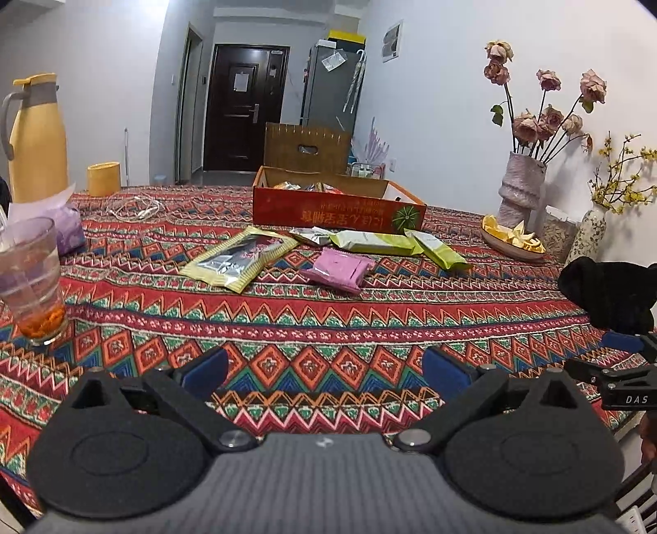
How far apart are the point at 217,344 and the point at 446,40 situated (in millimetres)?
1822

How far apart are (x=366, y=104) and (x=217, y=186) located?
2.411 meters

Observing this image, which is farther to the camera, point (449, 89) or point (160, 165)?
point (160, 165)

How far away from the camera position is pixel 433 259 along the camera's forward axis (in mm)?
492

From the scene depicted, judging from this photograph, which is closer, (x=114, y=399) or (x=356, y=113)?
(x=114, y=399)

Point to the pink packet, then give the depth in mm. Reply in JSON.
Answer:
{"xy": [337, 270], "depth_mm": 382}

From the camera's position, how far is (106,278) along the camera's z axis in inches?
12.30

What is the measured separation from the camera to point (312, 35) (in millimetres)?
3703

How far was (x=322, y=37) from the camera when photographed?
12.178ft

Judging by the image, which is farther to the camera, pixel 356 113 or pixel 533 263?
pixel 356 113

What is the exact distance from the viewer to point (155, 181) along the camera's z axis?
8.424 feet

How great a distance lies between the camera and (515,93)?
83.9 centimetres

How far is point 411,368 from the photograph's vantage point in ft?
0.884

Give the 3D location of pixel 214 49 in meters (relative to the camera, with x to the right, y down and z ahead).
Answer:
(-1.728, -3.451, 3.556)

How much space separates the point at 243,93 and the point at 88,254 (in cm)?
470.3

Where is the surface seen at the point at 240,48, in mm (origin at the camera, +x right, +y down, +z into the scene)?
(-1316, -3459, 3650)

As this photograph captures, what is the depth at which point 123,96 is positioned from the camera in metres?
1.977

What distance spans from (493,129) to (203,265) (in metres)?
1.210
